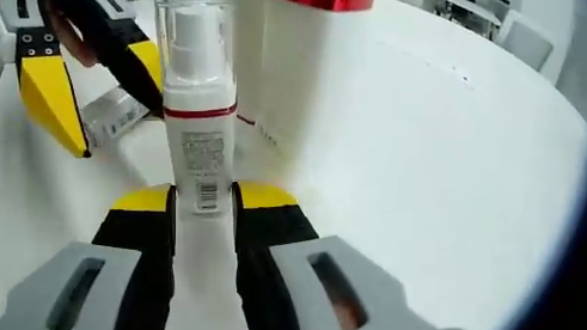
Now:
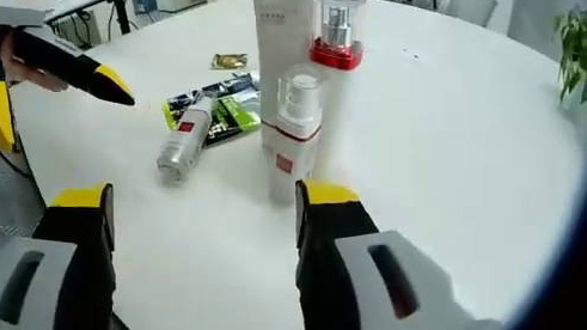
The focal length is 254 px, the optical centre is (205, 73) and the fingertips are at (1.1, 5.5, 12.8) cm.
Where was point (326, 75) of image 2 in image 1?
[288, 17]
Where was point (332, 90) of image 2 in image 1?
[305, 50]
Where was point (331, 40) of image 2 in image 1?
out of view
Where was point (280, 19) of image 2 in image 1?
out of view
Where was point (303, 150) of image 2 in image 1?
[211, 138]
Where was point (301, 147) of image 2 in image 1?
[202, 132]
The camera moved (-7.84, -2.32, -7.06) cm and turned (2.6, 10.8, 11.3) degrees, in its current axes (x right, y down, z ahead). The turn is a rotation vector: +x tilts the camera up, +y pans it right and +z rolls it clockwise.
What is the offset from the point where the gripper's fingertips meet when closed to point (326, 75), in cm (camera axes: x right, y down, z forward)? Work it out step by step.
Same point in image 1: (288, 17)
Lens distortion: too large to triangulate
Depth by eye ≈ 16.8 cm
Right of the camera ≈ 8.8 cm
Down from the camera ≈ 0.1 cm
From the fingertips = (right, down, depth) - fingertips = (8.8, 0.1, 16.8) - (1.1, 5.5, 12.8) = (7.7, -5.4, 4.0) cm
Would closing now pinch that exact spot? no
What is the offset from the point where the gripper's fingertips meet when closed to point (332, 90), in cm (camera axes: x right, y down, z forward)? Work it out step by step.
Same point in image 1: (305, 50)
Lens distortion: too large to triangulate
Depth by eye ≈ 16.9 cm
Right of the camera ≈ 9.4 cm
Down from the camera ≈ 1.2 cm
From the fingertips = (right, down, depth) - fingertips = (9.4, 1.2, 16.9) - (1.1, 5.5, 12.8) = (8.3, -4.3, 4.1) cm
Would closing now pinch that exact spot? no
